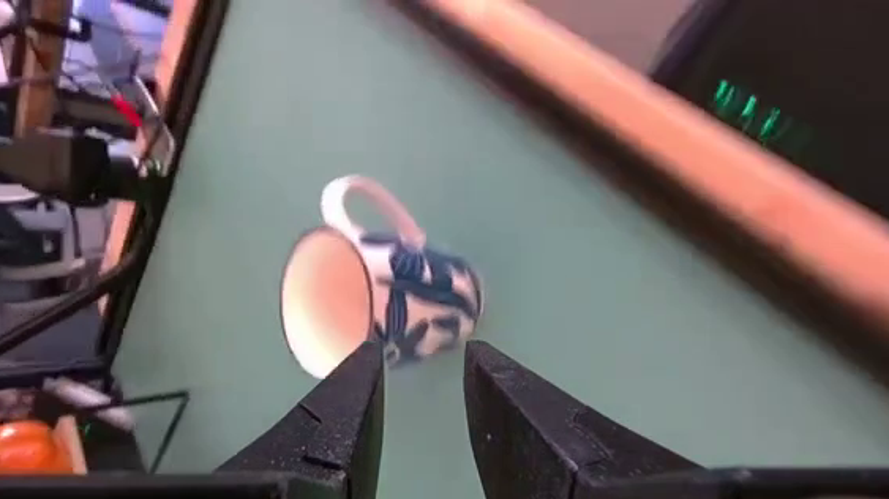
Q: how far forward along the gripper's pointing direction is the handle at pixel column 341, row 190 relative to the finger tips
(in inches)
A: 7.9 inches
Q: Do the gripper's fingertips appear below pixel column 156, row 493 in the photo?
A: no
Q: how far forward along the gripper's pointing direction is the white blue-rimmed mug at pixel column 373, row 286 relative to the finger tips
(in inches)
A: 5.7 inches
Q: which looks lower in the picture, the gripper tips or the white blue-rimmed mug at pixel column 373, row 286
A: the gripper tips
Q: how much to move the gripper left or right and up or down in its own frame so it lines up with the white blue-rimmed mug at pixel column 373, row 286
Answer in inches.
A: 0.7 inches to the left, 1.4 inches down
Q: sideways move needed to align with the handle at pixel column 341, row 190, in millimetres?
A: 38 millimetres to the left
